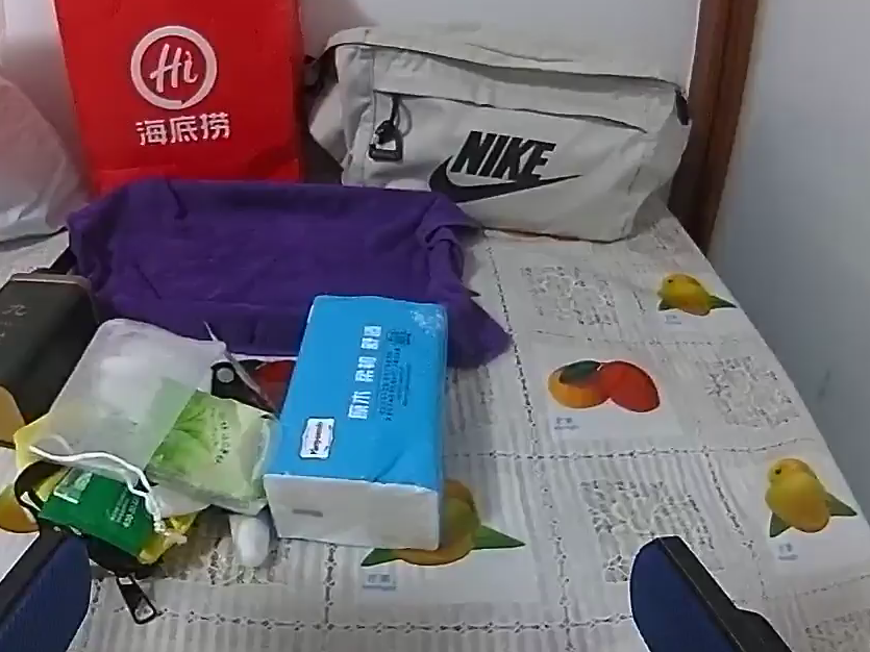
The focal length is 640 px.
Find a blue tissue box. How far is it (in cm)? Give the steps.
Position in the image: (356, 452)
Opposite edges: (280, 417), (440, 425)
Size in the image = √((440 - 280)² + (425 - 417)²) = 160 px
Actual size ≈ 8.5 cm
Distance = focal length · actual size / size in the image = 640 · 8.5 / 160 = 34.0 cm
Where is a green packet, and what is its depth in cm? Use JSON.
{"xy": [90, 503], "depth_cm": 30.0}
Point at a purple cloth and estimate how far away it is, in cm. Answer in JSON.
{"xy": [234, 259], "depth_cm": 56.5}
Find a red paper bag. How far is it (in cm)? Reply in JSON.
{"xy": [182, 43], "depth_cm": 54.2}
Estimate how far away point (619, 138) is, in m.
0.553
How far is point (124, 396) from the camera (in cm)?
33.7
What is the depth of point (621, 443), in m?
0.397
